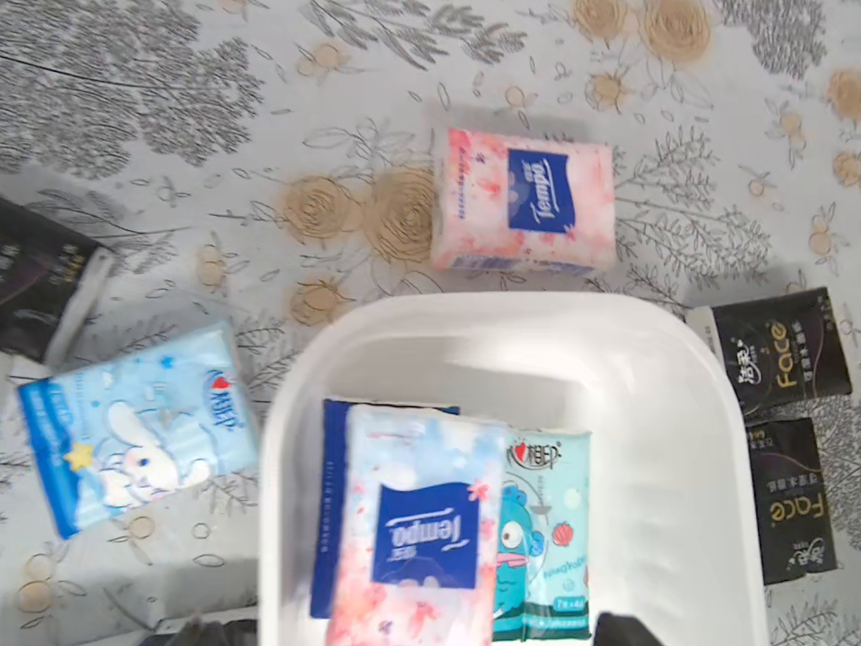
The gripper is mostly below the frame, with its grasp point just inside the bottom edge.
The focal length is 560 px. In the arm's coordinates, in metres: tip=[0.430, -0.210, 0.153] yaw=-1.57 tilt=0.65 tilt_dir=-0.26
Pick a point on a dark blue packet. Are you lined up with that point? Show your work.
Dark blue packet: pixel (330, 506)
Where the gripper would land, going straight down: (351, 544)
Offset right in the picture ≈ -0.006 m
Offset up in the picture ≈ 0.009 m
Picture right, in the arm's axes = (cos(yaw), sin(yaw)) = (cos(-1.57), sin(-1.57)) = (0.001, -1.000)
Picture up, in the arm's axes = (-sin(yaw), cos(yaw)) = (1.000, 0.001)
Move = offset right · picture right + offset up · picture up = -0.006 · (0.001, -1.000) + 0.009 · (1.000, 0.001) = (0.009, 0.006) m
Target = tip + move = (0.430, -0.210) + (0.009, 0.006) = (0.439, -0.204) m
Distance to move = √(0.009² + 0.006²) = 0.011 m
Lined up (within 0.02 m)? 0.011 < 0.02, so yes
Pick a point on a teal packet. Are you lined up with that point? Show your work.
Teal packet: pixel (543, 531)
Where the gripper would land, going straight down: (351, 544)
Offset right in the picture ≈ 0.074 m
Offset up in the picture ≈ -0.004 m
Picture right, in the arm's axes = (cos(yaw), sin(yaw)) = (cos(-1.57), sin(-1.57)) = (0.001, -1.000)
Picture up, in the arm's axes = (-sin(yaw), cos(yaw)) = (1.000, 0.001)
Move = offset right · picture right + offset up · picture up = 0.074 · (0.001, -1.000) + (-0.004) · (1.000, 0.001) = (-0.004, -0.074) m
Target = tip + move = (0.430, -0.210) + (-0.004, -0.074) = (0.426, -0.284) m
Distance to move = √((-0.004)² + (-0.074)²) = 0.074 m
Lined up (within 0.02 m)? 0.074 ≥ 0.02, so no
